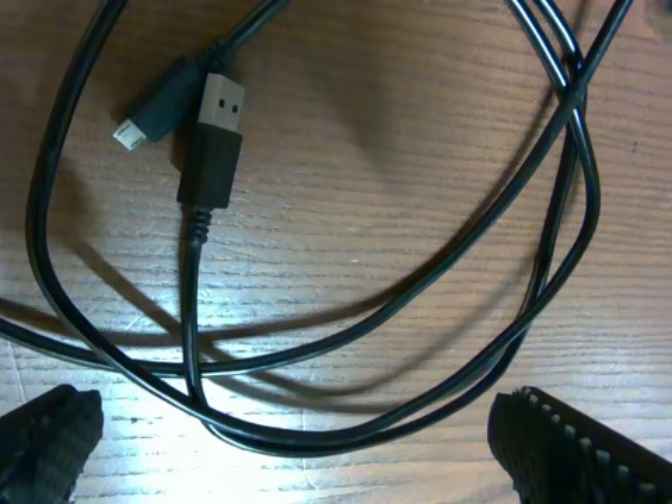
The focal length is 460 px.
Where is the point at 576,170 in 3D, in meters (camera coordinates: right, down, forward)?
(0.087, -0.030, 0.173)

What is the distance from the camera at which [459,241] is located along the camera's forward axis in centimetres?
16.4

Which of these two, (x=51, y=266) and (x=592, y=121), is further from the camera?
(x=592, y=121)

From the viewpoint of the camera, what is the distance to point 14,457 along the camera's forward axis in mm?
70

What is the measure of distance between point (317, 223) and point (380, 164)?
2.7 centimetres

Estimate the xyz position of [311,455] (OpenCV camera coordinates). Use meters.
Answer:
(-0.009, 0.075, 0.166)

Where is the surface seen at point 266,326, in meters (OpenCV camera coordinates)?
(-0.023, 0.024, 0.147)

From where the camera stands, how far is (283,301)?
14.6 cm

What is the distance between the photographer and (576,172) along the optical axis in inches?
6.82

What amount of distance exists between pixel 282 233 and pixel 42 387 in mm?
84

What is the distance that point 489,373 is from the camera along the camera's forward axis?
18.8 centimetres

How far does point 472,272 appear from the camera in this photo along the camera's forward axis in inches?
6.71

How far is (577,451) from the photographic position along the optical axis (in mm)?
78

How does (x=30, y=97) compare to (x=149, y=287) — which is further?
(x=149, y=287)

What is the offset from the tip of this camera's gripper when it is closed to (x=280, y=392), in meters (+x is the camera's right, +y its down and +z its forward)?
(-0.010, 0.015, 0.062)

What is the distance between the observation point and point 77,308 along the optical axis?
12.3 centimetres

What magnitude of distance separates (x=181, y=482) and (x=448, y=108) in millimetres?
154

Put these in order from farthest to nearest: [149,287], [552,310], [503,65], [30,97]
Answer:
[552,310] > [503,65] > [149,287] > [30,97]

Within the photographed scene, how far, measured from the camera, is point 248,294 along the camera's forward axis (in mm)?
141

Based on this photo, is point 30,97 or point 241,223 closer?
point 30,97

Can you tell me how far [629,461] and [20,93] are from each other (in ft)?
0.47

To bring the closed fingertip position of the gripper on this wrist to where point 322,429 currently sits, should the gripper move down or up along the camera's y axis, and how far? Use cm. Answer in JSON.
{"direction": "down", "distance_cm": 3.2}

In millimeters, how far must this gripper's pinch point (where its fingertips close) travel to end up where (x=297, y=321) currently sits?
57

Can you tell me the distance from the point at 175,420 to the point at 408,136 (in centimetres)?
11.9

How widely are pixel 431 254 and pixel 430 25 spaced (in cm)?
7.2

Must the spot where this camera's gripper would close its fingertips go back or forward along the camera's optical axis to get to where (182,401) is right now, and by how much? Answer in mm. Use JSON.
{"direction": "forward", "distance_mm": 42}

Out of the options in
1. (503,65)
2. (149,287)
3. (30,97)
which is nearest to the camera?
(30,97)
